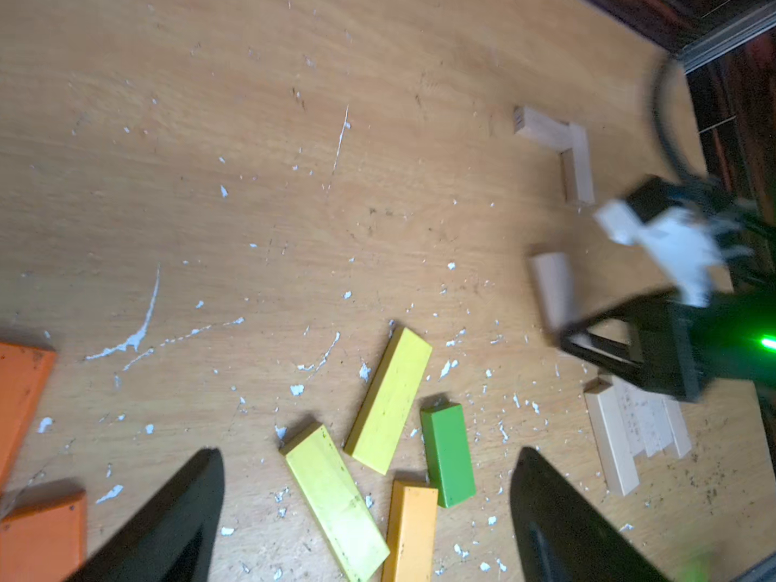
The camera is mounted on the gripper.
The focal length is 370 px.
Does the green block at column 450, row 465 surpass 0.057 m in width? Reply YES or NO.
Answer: NO
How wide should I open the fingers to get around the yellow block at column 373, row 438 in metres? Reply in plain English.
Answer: I'd say 0.032 m.
